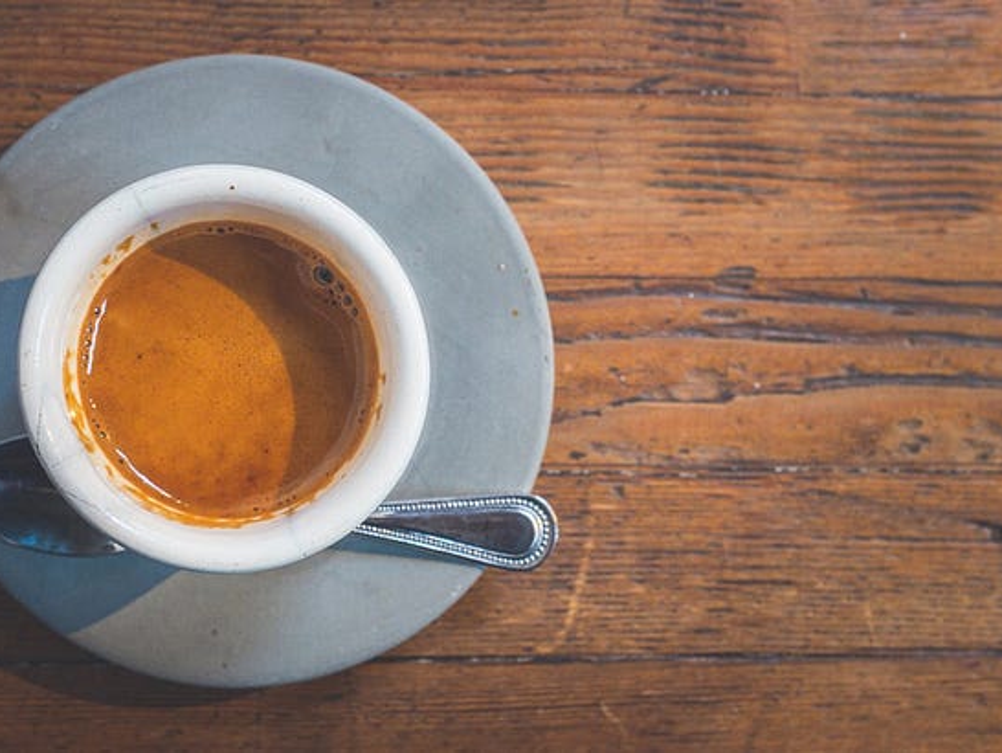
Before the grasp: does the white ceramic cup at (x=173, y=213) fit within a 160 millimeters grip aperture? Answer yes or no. Yes
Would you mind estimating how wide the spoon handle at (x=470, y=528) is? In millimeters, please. 12 millimeters
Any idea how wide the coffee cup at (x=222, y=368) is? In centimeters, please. 7.3 centimeters
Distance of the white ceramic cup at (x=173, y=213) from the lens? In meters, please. 0.341 meters
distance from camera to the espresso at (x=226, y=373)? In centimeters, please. 36.2 centimeters
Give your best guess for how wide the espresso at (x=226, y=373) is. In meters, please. 0.055 meters
